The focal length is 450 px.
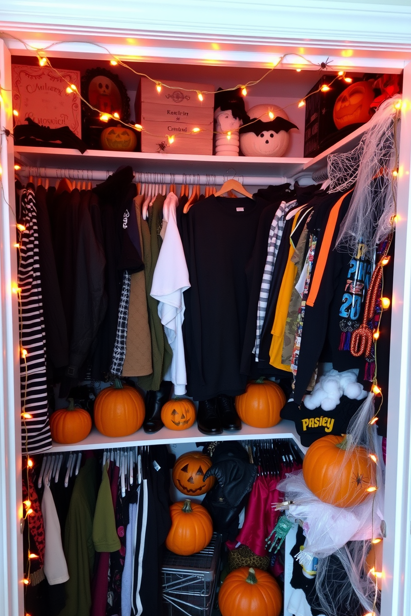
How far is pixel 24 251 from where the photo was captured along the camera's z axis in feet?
5.36

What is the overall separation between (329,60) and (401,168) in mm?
324

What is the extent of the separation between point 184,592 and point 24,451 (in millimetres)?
1069

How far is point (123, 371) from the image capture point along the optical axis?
6.35 feet

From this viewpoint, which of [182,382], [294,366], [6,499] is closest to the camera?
[6,499]

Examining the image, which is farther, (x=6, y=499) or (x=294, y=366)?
(x=294, y=366)

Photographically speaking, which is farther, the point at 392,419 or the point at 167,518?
the point at 167,518

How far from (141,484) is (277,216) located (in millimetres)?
1341

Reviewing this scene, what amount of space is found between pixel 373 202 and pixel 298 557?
4.49 feet

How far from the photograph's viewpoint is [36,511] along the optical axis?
5.76ft

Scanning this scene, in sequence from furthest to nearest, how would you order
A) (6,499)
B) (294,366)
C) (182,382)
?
(182,382), (294,366), (6,499)

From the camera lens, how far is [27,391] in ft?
5.45

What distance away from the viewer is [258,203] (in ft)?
7.06

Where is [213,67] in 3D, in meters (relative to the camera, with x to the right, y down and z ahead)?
(0.04, -1.10, 2.10)

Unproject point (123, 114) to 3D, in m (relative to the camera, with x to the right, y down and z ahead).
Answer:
(-0.40, -0.93, 2.22)

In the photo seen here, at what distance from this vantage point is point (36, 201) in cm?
181

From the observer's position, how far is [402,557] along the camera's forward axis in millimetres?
1162

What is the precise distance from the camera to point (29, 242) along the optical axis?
1.67 m

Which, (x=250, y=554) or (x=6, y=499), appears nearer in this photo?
(x=6, y=499)

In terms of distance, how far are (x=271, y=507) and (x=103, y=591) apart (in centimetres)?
84

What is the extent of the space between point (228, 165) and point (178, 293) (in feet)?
2.36

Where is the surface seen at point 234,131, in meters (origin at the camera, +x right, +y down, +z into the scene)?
(0.14, -0.85, 2.21)

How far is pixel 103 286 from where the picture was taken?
72.8 inches
